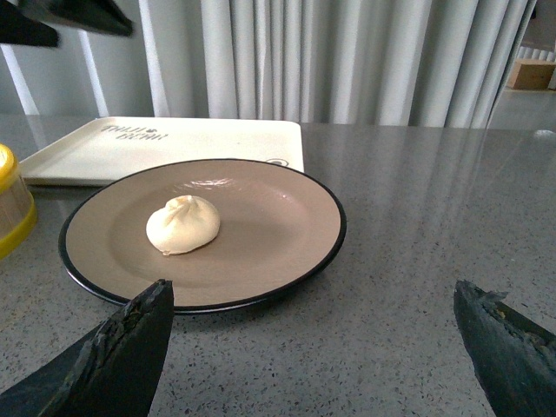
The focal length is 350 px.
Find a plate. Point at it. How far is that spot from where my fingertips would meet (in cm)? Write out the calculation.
Where the fingertips would meet: pixel (305, 290), depth: about 10.0 cm
Plate: pixel (282, 221), depth: about 32.3 cm
Forward = object depth - fingertip depth = 32.3 - 10.0 = 22.3 cm
Right of the fingertips: about -0.4 cm
Down from the fingertips: about -1.4 cm
Distance = sqrt(forward^2 + right^2 + down^2) = sqrt(22.3^2 + (-0.4)^2 + (-1.4)^2) = 22.3 cm
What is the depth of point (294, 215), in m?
0.322
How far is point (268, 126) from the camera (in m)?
0.638
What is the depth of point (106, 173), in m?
0.471
